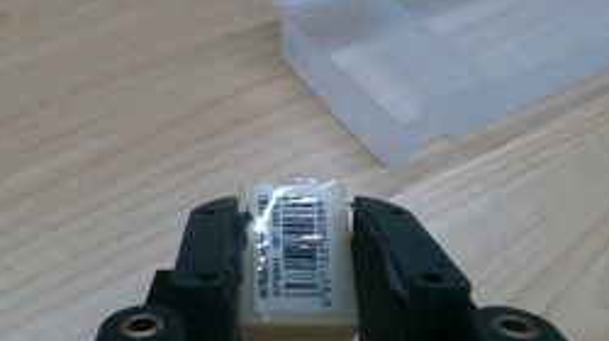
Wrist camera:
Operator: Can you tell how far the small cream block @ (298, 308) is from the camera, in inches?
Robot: 3.7
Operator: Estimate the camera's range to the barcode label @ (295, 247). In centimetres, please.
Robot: 10.3
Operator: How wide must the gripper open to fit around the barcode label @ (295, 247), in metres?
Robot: 0.015
